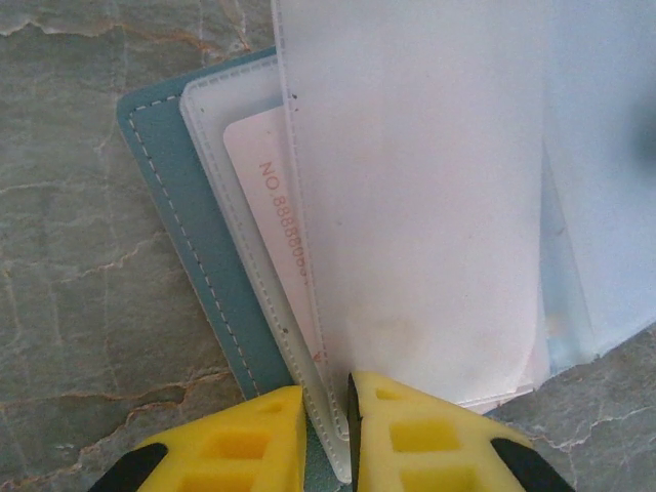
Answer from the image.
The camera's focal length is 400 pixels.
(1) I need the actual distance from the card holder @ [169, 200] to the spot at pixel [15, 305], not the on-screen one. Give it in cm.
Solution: 3.8 cm
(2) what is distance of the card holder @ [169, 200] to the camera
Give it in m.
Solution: 0.088 m
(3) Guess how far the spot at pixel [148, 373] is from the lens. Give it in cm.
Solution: 9.0 cm
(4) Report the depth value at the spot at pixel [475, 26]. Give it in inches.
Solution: 3.7 in
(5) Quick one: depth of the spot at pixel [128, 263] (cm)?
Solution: 8.8 cm
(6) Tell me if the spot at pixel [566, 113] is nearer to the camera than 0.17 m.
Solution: yep
